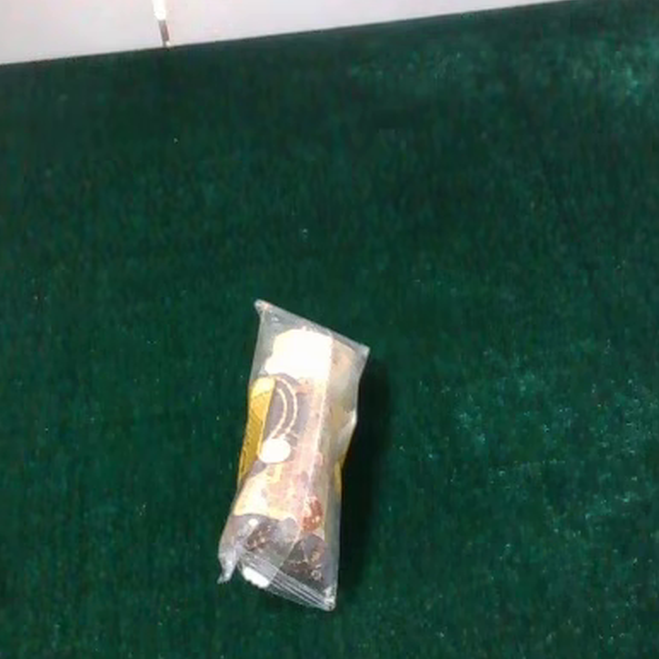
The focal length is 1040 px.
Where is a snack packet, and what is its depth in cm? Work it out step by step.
Location: (280, 535)
Opposite edges: (243, 447), (342, 462)
Size in pixels = √((342 - 243)² + (462 - 447)²) = 100 px
Actual size ≈ 4.1 cm
Depth = focal length · actual size / size in pixels = 1040 · 4.1 / 100 = 42.6 cm
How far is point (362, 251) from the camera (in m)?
0.533
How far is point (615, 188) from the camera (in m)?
0.560
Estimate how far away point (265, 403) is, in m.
0.429
